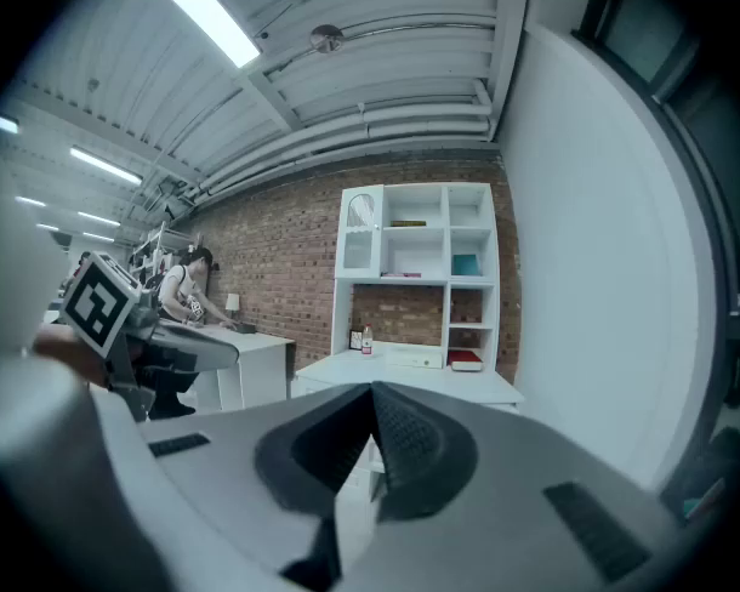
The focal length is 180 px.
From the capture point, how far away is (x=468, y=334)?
4.001 ft

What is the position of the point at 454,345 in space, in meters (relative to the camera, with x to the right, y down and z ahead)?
(0.612, 0.359, 1.241)

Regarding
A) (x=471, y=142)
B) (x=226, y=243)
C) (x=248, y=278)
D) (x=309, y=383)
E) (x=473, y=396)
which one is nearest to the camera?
(x=473, y=396)

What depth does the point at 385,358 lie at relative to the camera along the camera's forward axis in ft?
3.794

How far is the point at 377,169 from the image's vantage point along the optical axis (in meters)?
1.516

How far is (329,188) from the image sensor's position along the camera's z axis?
5.360 feet

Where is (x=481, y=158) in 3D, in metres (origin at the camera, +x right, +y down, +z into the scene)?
(1.022, -1.252, 1.273)

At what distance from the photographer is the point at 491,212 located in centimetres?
95.1

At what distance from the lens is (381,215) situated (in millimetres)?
1117

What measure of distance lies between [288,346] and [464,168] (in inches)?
90.49

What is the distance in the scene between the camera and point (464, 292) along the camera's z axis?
1.254m

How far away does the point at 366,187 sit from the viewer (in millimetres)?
1157

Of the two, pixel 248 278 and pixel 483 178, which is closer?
pixel 483 178

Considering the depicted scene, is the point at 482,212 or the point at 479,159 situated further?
the point at 479,159

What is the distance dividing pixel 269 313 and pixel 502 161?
2.673m

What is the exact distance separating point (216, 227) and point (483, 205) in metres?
3.259

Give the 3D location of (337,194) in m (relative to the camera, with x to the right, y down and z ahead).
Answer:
(-0.308, -0.974, 1.599)

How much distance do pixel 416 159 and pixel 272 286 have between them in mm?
1874

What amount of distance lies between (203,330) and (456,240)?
94.22 inches

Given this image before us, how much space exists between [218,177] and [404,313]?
8.872 feet

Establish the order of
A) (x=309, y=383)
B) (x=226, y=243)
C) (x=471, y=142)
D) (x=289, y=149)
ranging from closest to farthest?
(x=309, y=383), (x=471, y=142), (x=289, y=149), (x=226, y=243)

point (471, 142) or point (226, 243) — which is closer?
point (471, 142)

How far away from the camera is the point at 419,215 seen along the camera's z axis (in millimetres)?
1294
